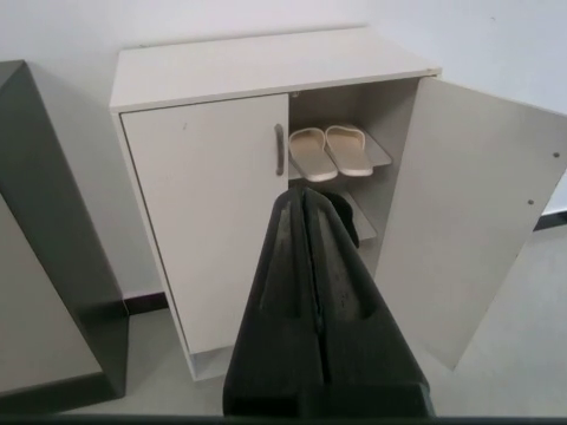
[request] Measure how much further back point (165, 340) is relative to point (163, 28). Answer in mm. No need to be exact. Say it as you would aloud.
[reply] Three hundred sixty-nine millimetres
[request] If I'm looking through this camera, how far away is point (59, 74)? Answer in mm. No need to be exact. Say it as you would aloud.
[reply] Seven hundred twenty-three millimetres
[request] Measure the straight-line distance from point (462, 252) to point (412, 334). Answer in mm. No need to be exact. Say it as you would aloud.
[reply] Two hundred seventy-four millimetres
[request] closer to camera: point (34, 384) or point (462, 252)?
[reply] Point (462, 252)
